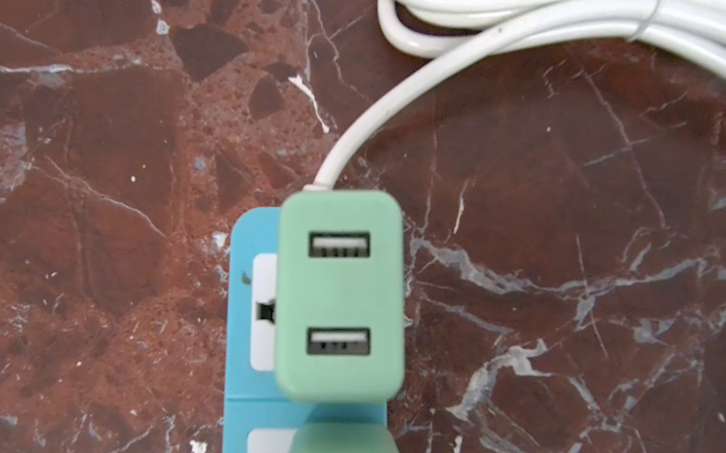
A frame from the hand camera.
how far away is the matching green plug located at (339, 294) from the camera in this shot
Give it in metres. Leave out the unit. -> 0.082
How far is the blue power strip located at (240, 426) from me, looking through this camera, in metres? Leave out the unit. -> 0.117
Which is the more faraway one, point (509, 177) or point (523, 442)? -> point (509, 177)
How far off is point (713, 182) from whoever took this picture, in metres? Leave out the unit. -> 0.175
